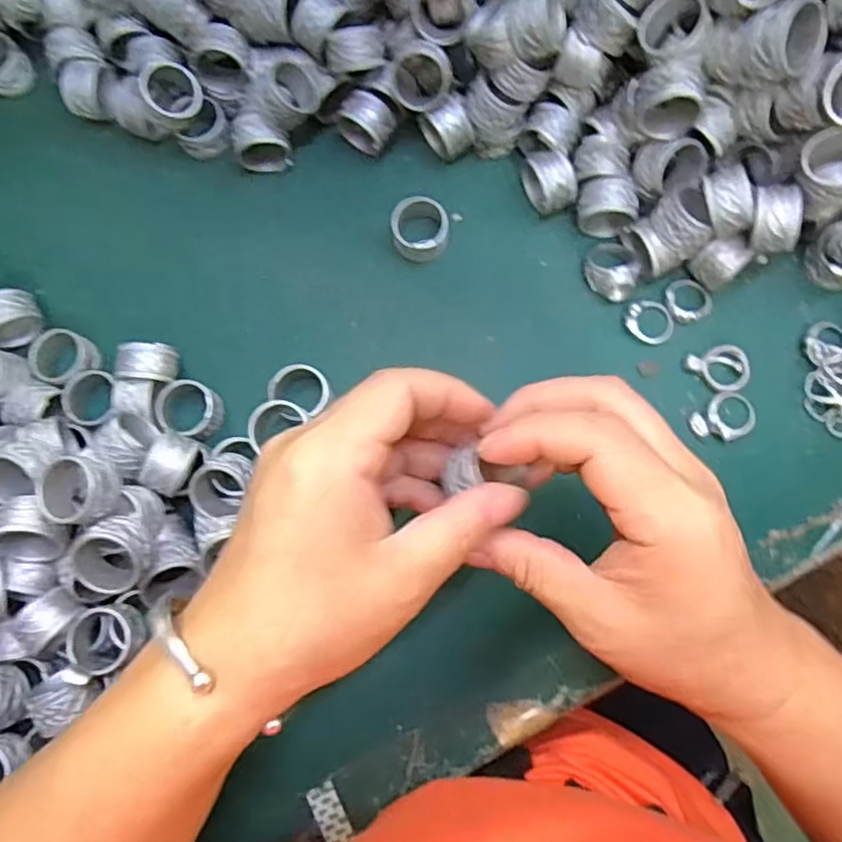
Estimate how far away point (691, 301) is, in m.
0.314
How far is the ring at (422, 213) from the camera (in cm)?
32.5
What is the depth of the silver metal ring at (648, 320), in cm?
31.5
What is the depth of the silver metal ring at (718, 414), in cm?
30.7
